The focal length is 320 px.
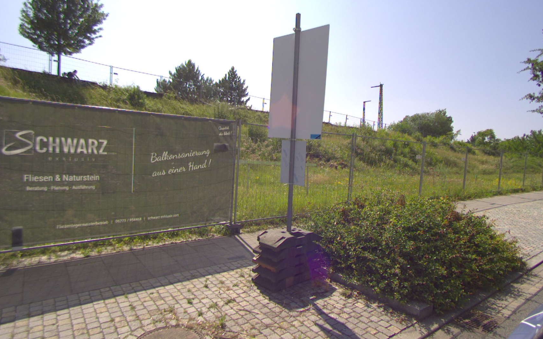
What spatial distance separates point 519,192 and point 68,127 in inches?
713

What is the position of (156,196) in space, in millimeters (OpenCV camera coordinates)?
(-1743, 391, 4853)

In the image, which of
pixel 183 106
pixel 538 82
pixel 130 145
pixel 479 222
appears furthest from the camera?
pixel 183 106

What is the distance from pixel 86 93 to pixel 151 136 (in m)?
18.1

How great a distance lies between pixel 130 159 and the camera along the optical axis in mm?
4608

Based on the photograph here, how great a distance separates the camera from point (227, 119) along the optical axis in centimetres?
556

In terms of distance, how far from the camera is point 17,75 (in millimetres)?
17317

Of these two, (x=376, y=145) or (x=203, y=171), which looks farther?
(x=376, y=145)

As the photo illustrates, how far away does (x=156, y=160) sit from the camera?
4.83 m

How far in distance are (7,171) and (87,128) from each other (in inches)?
38.2

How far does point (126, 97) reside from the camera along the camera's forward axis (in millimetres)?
21602

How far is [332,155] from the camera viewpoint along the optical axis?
22.2 m

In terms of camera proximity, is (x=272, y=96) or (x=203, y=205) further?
(x=203, y=205)

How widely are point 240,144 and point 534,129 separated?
86.4 metres

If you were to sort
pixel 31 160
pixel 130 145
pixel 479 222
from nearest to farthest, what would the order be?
pixel 31 160
pixel 130 145
pixel 479 222

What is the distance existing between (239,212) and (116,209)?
92.4 inches

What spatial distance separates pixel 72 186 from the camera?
164 inches

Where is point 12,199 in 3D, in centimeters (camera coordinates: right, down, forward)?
(-309, 34, 385)

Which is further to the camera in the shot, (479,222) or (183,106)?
(183,106)

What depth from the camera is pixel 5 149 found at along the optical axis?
370 cm

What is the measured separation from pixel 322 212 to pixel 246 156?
30.2 feet

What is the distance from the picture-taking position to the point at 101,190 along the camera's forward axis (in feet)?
14.4

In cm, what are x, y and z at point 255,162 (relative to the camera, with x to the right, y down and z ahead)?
(-79, -34, 1564)
